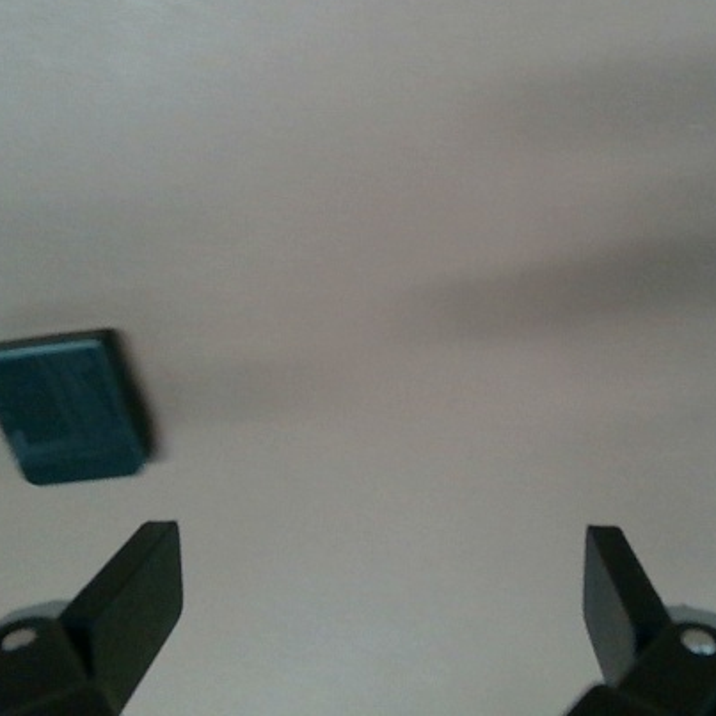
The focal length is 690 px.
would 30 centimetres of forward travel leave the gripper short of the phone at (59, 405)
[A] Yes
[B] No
B
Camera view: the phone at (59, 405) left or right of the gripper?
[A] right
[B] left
B
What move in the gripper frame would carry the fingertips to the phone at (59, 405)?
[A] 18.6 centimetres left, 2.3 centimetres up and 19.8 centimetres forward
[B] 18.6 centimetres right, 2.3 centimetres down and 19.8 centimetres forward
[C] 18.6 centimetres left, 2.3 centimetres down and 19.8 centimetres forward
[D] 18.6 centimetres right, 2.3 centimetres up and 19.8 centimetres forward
C
